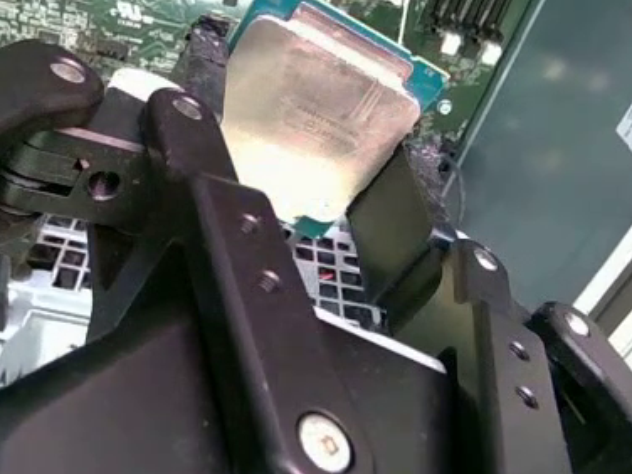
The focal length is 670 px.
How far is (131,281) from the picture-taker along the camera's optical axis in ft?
0.310

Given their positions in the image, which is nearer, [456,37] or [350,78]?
[350,78]

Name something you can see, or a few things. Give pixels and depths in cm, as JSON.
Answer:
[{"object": "cpu", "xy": [320, 105], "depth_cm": 14.0}]

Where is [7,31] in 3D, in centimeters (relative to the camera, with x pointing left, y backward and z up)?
(15.2, -30.9, 10.1)

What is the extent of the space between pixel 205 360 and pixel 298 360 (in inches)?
0.40

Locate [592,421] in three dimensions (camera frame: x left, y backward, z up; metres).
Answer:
(-0.042, -0.108, -0.028)

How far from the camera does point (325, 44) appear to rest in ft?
0.441

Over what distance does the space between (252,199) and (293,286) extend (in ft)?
0.054

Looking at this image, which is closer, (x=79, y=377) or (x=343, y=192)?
(x=79, y=377)

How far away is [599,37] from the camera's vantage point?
26.1 cm

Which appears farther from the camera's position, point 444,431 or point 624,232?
point 624,232

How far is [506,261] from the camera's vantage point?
0.970ft

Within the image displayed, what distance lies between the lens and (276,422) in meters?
0.062

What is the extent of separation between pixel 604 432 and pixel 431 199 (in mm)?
53

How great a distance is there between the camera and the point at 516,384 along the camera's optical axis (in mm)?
91

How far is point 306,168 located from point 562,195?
15.0cm

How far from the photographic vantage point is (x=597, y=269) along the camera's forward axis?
224mm

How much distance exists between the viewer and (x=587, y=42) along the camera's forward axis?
0.268 m
